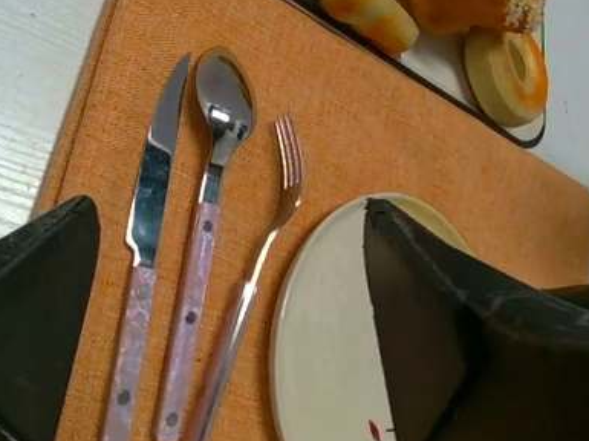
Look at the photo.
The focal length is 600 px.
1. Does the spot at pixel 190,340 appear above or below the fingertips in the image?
below
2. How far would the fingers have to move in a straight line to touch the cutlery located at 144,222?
15 centimeters
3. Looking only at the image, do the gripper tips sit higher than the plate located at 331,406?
yep
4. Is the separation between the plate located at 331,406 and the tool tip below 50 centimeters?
yep
